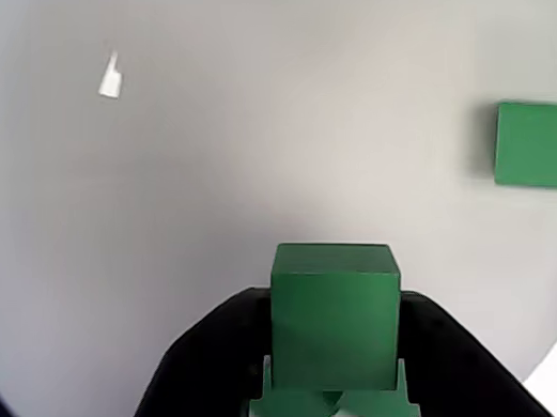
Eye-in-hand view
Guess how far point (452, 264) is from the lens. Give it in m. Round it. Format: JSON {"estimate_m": 0.17}
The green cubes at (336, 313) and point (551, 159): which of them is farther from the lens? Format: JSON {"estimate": "point (551, 159)"}
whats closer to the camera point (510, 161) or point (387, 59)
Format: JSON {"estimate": "point (510, 161)"}
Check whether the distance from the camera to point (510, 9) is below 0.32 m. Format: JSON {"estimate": true}
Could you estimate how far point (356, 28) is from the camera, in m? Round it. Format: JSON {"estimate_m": 0.17}
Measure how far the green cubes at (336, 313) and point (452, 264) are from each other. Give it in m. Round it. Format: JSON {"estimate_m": 0.08}
